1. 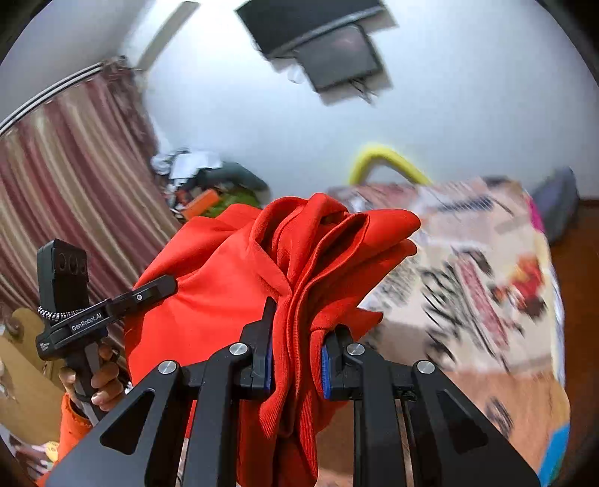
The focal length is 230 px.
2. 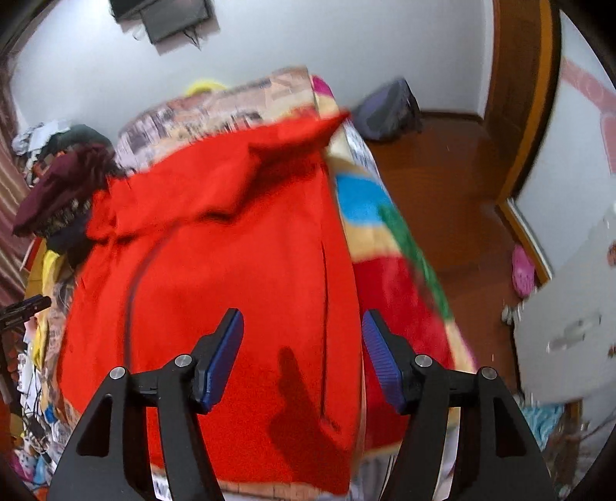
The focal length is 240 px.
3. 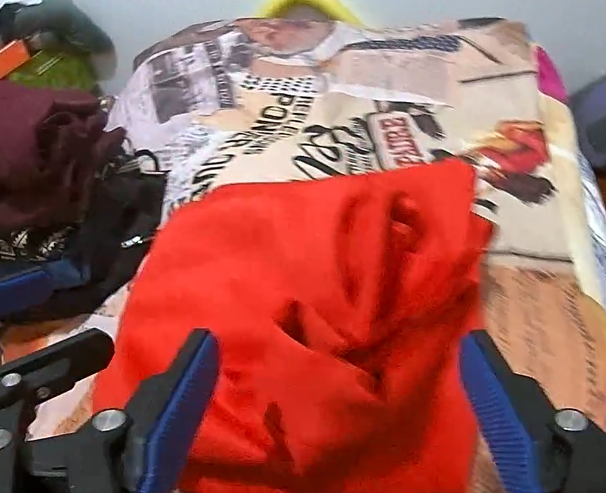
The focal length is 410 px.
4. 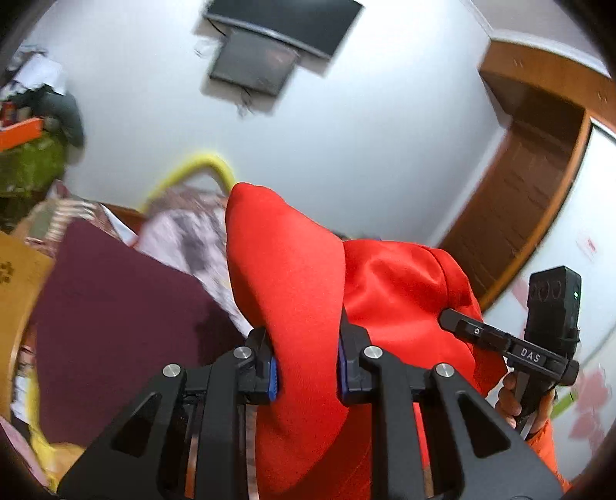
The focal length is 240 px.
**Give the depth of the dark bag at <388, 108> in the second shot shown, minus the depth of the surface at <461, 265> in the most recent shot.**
-30.1 inches

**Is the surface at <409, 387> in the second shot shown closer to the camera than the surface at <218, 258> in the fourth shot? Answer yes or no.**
yes

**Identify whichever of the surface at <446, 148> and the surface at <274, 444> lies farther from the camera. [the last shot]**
the surface at <446, 148>

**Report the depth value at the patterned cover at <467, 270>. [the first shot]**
~16.1 inches

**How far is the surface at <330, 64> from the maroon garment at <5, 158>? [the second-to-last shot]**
~19.7 inches

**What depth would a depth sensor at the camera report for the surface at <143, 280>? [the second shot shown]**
~7.7 inches

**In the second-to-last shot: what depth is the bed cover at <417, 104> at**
~21.9 inches

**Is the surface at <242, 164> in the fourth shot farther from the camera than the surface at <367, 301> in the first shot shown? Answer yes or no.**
yes

